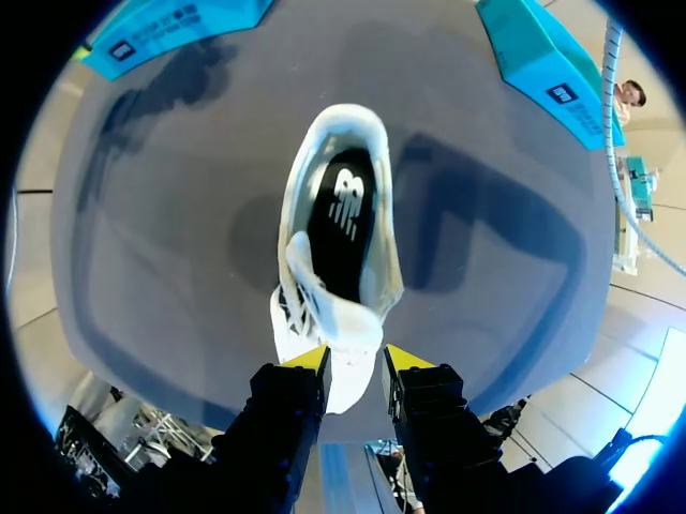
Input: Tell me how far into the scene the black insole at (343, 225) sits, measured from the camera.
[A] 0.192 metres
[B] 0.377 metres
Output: A
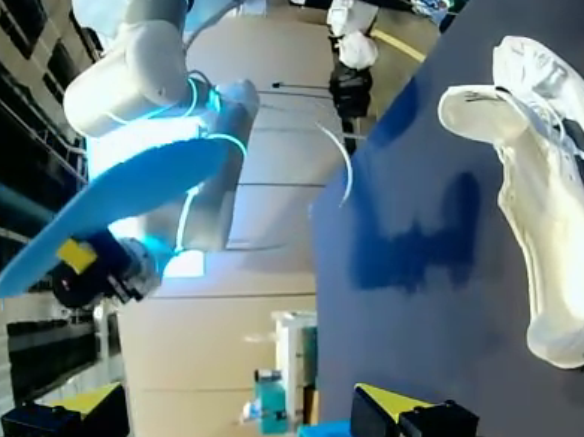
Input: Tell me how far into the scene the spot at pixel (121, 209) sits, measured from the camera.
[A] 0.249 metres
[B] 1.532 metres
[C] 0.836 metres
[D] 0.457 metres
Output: A
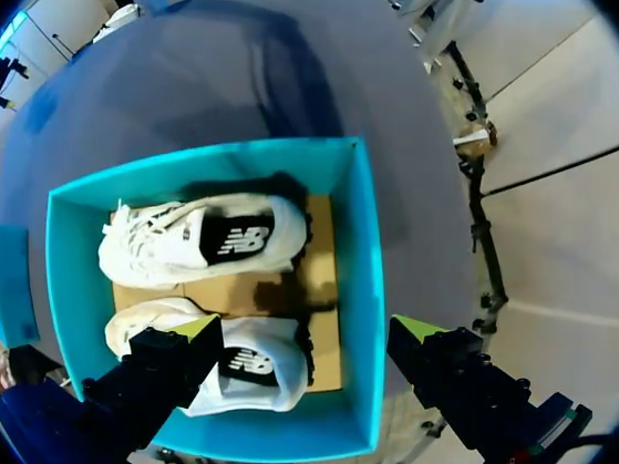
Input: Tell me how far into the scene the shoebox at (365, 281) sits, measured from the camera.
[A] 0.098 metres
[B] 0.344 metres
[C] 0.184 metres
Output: C
